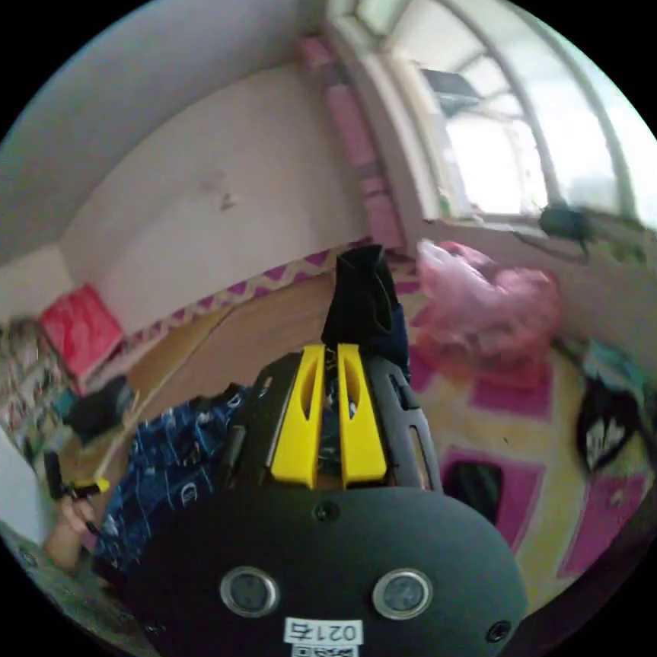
If you stretched a string from the pale plaster wall at (216,195) straight to the spot at (147,298), how long would it be in centimetres?
172

If you stretched a string from the spot at (346,235) straight to the spot at (245,170), how long would it be in centimetres?
131

If you stretched a string from the spot at (145,320) straight to the spot at (287,325), how long would it be in centimetres?
279

If you stretched a string from the spot at (176,302) straight to the spot at (161,267), how long would it be in centimetres?
51

